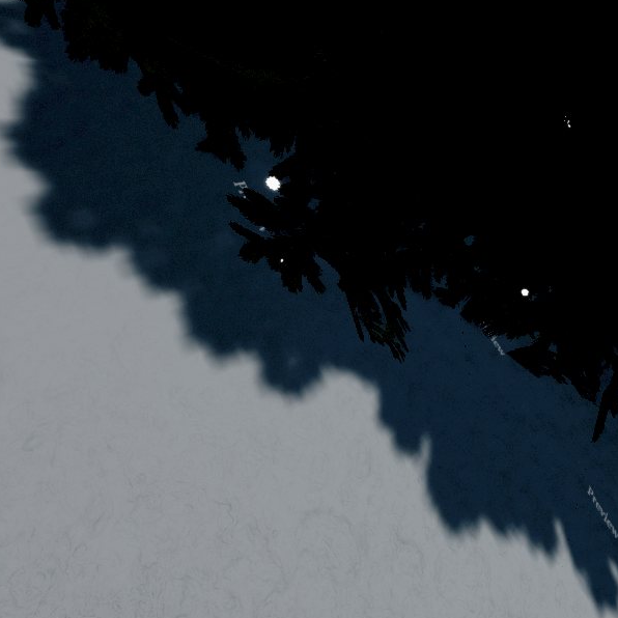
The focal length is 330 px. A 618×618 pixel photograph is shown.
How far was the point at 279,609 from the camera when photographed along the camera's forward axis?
7.30 ft

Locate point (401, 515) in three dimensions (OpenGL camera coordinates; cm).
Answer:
(80, -178, -291)

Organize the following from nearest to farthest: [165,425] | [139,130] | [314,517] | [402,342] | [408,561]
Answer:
[402,342] → [165,425] → [314,517] → [408,561] → [139,130]

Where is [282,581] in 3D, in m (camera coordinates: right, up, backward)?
(-0.18, -1.84, -2.29)

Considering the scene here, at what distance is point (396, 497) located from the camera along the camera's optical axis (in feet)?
9.74

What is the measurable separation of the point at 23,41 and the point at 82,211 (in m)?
1.79

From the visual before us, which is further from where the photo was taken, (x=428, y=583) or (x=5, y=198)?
(x=428, y=583)

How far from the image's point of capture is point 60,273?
2333mm

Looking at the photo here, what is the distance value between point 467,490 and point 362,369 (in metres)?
1.60

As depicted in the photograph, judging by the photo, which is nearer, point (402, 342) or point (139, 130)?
point (402, 342)

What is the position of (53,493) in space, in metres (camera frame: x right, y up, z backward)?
(-1.46, -1.05, -1.90)

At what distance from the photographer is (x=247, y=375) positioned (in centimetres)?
271

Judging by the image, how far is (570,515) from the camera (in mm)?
3997

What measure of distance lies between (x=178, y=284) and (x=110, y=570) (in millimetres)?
1874

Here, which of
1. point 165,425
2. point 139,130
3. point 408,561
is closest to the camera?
point 165,425

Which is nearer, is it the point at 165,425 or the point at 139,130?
the point at 165,425

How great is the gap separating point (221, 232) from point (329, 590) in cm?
298

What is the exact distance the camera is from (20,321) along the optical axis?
211 centimetres

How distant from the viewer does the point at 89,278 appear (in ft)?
7.91

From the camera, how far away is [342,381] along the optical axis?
3150 mm

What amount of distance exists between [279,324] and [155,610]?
2033 mm

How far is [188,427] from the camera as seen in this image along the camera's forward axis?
2.37m

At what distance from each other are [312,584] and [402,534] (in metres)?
0.90
